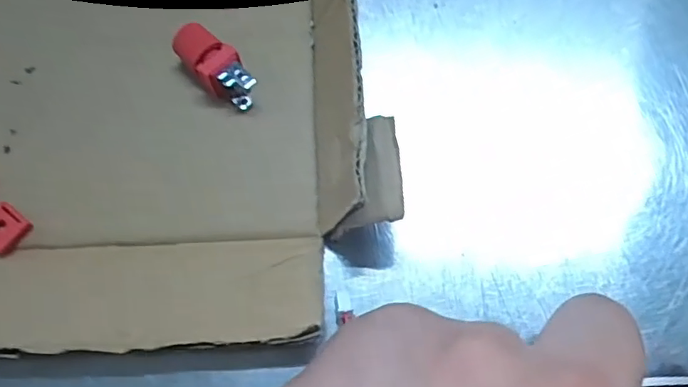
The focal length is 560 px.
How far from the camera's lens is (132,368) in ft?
0.830

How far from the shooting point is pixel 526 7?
2.025 feet

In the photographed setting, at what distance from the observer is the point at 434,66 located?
2.080 feet

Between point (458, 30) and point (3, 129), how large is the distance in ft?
1.727

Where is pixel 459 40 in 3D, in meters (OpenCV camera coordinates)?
(0.131, -0.175, 0.632)

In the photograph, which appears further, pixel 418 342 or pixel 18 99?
pixel 18 99

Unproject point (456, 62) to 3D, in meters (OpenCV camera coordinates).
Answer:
(0.129, -0.151, 0.637)

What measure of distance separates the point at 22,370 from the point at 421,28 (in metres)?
0.531

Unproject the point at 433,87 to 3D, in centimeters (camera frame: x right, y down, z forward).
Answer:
(10.3, -12.3, 63.9)

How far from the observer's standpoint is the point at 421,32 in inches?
24.60

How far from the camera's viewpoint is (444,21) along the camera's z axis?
62.5cm

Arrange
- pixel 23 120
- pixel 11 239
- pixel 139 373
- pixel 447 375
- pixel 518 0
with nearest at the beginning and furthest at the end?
pixel 447 375
pixel 11 239
pixel 23 120
pixel 139 373
pixel 518 0

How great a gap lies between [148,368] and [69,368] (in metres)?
0.043

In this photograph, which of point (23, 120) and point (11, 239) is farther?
point (23, 120)

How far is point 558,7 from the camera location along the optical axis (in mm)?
612

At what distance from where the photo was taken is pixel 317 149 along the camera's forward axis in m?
0.191

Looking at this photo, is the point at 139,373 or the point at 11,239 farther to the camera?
the point at 139,373

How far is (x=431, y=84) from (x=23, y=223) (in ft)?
1.706

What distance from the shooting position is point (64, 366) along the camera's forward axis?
0.726ft

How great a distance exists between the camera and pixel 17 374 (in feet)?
0.647

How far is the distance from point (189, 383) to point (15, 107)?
153 millimetres

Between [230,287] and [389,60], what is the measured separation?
0.383m

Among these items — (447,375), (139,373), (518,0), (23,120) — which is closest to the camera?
(447,375)
